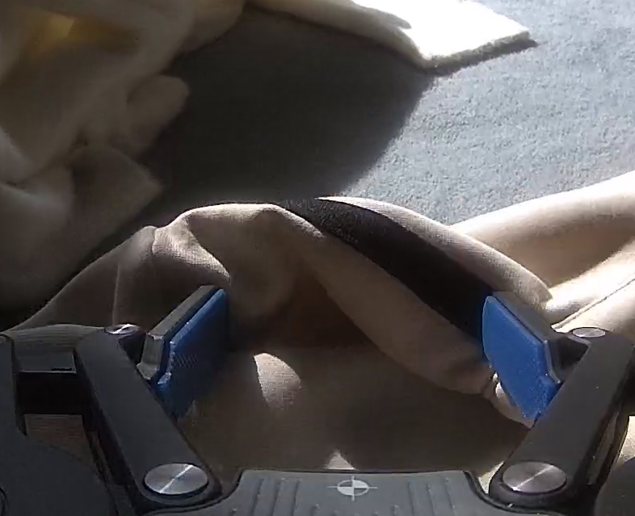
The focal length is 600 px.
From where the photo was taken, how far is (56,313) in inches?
6.48

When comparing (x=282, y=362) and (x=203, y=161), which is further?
(x=203, y=161)

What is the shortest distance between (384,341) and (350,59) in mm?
220

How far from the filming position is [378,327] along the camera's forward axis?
0.155 meters

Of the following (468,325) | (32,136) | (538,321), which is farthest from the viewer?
(32,136)

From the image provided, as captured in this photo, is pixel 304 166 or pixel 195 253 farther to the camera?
pixel 304 166

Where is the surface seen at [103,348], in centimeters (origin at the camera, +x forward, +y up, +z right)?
(9.7, -1.6, -3.6)

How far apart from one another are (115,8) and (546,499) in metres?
0.282

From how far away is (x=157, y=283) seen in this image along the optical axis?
16.0cm

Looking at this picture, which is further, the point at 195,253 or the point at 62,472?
the point at 195,253

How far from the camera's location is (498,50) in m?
0.326

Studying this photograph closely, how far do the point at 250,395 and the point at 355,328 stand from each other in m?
0.034

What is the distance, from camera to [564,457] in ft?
0.226

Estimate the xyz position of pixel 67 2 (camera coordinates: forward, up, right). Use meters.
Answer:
(0.254, 0.117, -0.122)

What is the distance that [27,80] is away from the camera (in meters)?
0.244

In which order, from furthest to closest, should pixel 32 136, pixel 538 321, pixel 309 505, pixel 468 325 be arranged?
1. pixel 32 136
2. pixel 468 325
3. pixel 538 321
4. pixel 309 505

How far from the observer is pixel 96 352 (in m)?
0.096

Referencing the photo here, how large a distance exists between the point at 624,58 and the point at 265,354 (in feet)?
0.948

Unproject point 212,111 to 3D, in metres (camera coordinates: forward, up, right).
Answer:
(0.306, 0.075, -0.055)

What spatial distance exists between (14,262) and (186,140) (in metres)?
0.116

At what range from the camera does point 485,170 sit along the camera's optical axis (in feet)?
0.829

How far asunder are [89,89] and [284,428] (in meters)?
0.185

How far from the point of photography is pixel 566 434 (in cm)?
7.3
